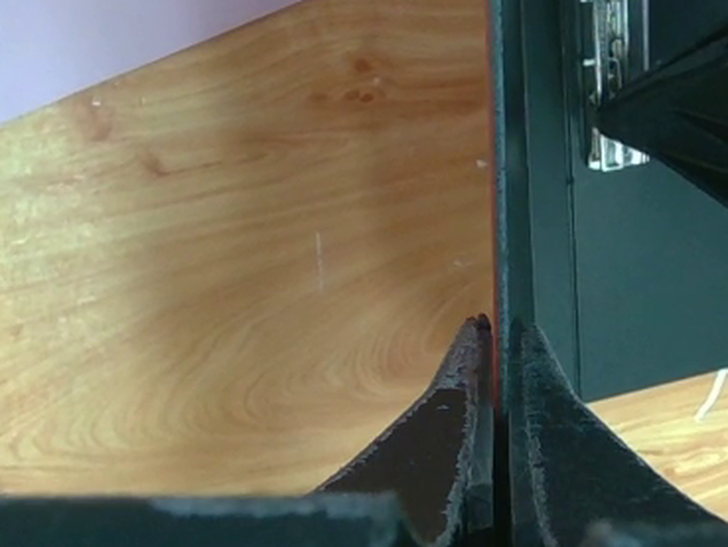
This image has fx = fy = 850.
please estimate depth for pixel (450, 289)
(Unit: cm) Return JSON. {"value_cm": 33.5}
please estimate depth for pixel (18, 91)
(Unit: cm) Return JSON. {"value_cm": 28.5}
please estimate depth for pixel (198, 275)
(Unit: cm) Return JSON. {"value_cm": 31.3}
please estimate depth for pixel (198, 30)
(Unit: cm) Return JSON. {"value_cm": 29.0}
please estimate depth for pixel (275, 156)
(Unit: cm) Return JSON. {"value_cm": 30.7}
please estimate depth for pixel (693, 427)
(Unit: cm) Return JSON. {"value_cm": 38.2}
